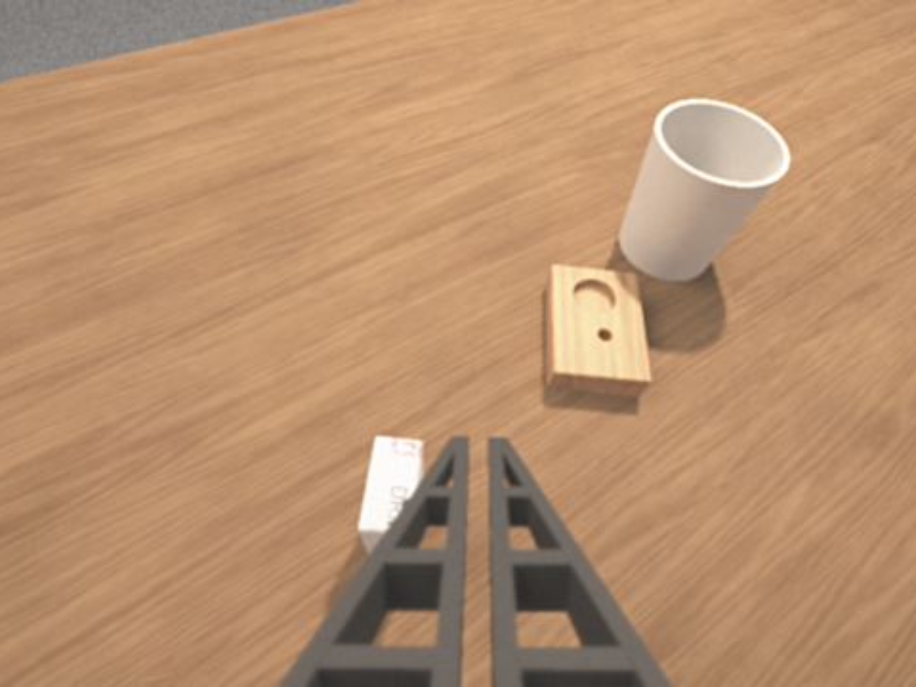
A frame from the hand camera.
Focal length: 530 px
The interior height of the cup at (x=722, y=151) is 2.8 inches.
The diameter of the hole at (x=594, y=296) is 0.9 inches.
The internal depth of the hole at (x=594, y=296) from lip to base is 0.2 inches.
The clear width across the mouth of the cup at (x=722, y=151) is 2.4 inches.
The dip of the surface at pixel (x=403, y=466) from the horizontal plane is 0 deg.
